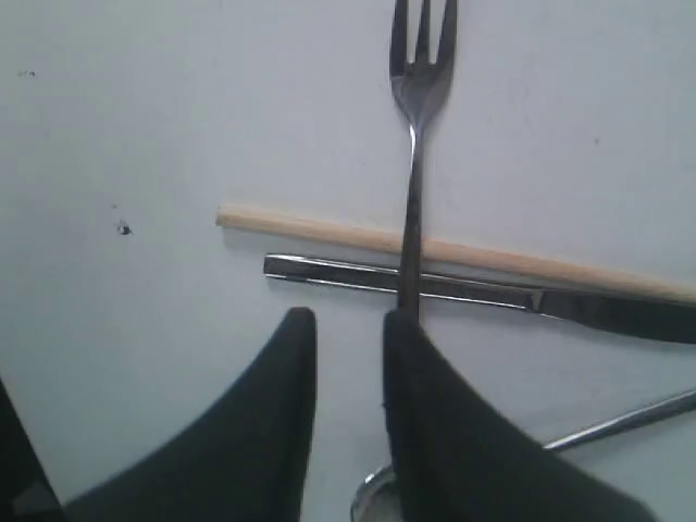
Prompt: Depth to the chopstick at pixel (469,255), please.
A: 44.0 cm B: 22.2 cm C: 172.6 cm D: 87.1 cm
Response: B

Prompt: Which object, the spot at (576,384) or the spot at (437,424), has more distance to the camera?
A: the spot at (576,384) B: the spot at (437,424)
Response: A

Prompt: What distance separates the spot at (676,393) from the camera?
A: 4.9 cm B: 13.9 cm C: 8.3 cm D: 23.3 cm
Response: D

Prompt: Could you estimate how far the spot at (209,399) is from the camera?
A: 45.2 cm B: 24.1 cm
Response: B

Prompt: The chopstick at pixel (469,255) from the spot at (168,300), distance?
A: 7.7 cm B: 13.0 cm C: 37.2 cm D: 22.0 cm
Response: B

Prompt: What's the depth of the spot at (168,300) in this frame?
A: 40.9 cm B: 23.3 cm C: 125.3 cm D: 71.6 cm
Response: B

Prompt: How far off is the spot at (488,271) from whoever took this picture?
A: 33.7 cm B: 22.3 cm
Response: B

